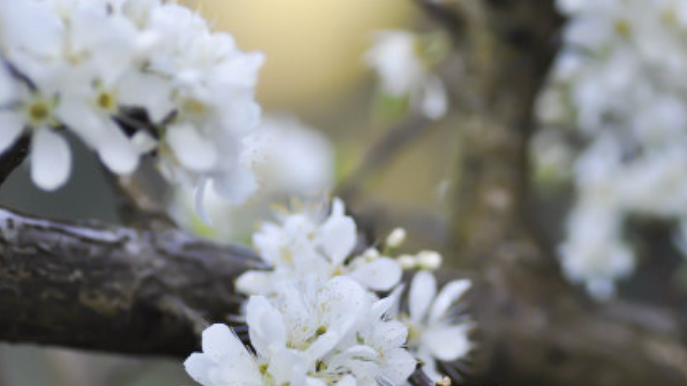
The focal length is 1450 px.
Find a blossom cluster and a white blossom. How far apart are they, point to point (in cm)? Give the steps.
Blossom cluster: at (322, 357), depth: about 20.6 cm
White blossom: at (316, 253), depth: about 22.6 cm
Offset in the image plane: about 1.5 cm
Depth offset = 22.6 - 20.6 = 2.0 cm
Distance = sqrt(offset in the image plane^2 + depth offset^2) = sqrt(1.5^2 + 2.0^2) = 2.5 cm
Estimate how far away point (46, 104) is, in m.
0.19
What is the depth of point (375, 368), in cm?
20.6
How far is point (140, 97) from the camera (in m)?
0.20
